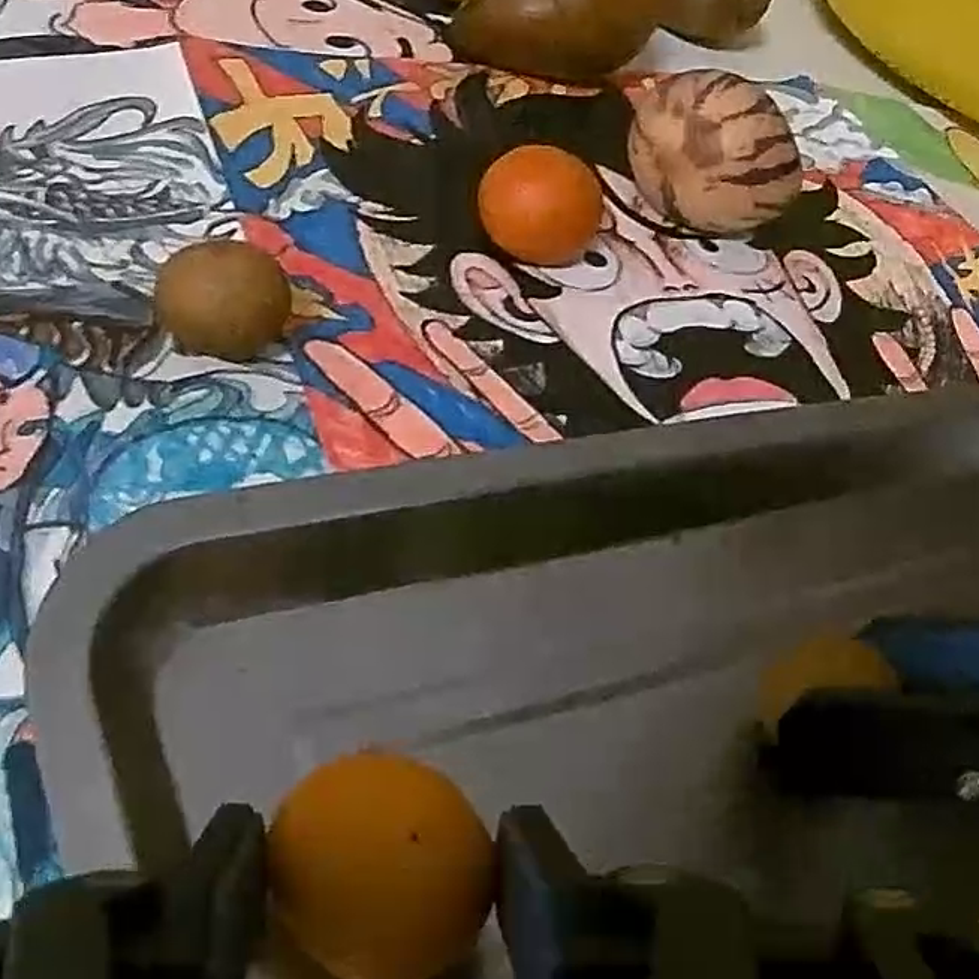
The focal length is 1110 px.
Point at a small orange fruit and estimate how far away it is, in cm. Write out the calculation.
Location: (541, 202)
Edge pixels: (476, 206), (605, 206)
Size in pixels = 605 - 476 = 129 px
Real size ~ 3.5 cm
Distance = focal length * real size / size in pixels = 1110 * 3.5 / 129 = 30.1 cm
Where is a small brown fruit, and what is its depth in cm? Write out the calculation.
Location: (225, 295)
Edge pixels: (154, 300), (291, 300)
Size in pixels = 291 - 154 = 137 px
Real size ~ 3.0 cm
Distance = focal length * real size / size in pixels = 1110 * 3.0 / 137 = 24.3 cm
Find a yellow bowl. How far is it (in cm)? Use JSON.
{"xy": [970, 20], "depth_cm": 38.4}
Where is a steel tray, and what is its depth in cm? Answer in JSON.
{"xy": [132, 693], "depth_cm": 19.0}
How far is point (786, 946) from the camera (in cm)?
9.6
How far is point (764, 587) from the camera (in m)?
0.238
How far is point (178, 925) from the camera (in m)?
0.109
